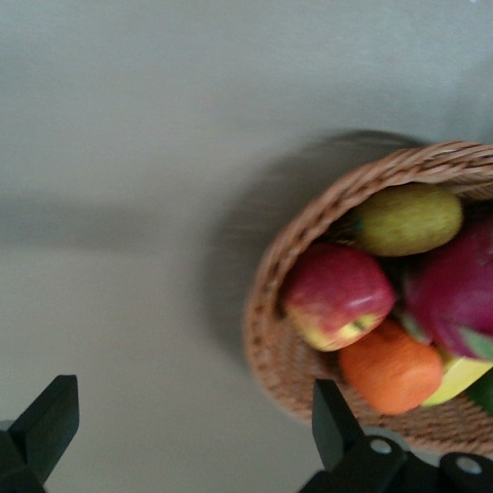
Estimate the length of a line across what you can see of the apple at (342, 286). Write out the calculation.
Physical size ≈ 6.7 cm
Edge pixels: (292, 321), (376, 263)
Size in pixels = √((376 − 292)² + (321 − 263)²) = 102 px
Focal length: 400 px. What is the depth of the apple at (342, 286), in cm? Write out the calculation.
Distance from the camera = focal length × physical size ÷ size in pixels = 400 × 6.7 ÷ 102 = 26.3 cm
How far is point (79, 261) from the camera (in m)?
0.311
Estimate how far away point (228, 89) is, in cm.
26.4
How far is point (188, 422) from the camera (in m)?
0.398
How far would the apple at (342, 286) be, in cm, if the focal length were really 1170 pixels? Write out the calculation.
Distance from the camera = focal length × physical size ÷ size in pixels = 1170 × 6.7 ÷ 102 = 76.9 cm
